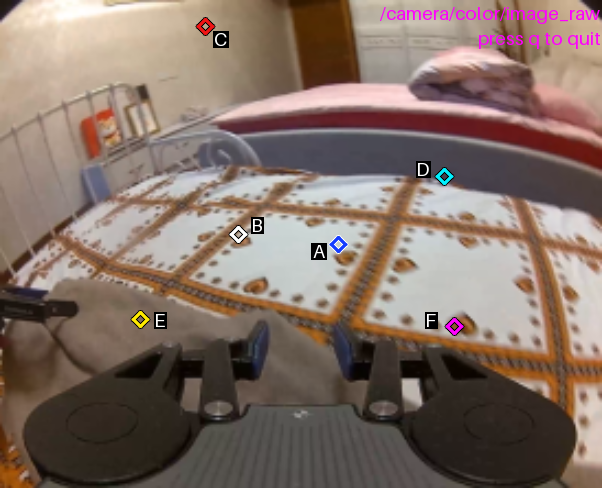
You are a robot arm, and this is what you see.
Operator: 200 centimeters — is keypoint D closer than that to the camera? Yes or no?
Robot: Yes.
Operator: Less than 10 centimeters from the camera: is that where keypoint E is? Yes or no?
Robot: No.
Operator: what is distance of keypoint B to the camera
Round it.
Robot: Approximately 37 centimeters.
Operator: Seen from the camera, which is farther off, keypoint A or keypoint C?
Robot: Keypoint C.
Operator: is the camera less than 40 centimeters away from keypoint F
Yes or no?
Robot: Yes.
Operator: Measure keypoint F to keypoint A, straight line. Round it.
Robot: Approximately 16 centimeters.
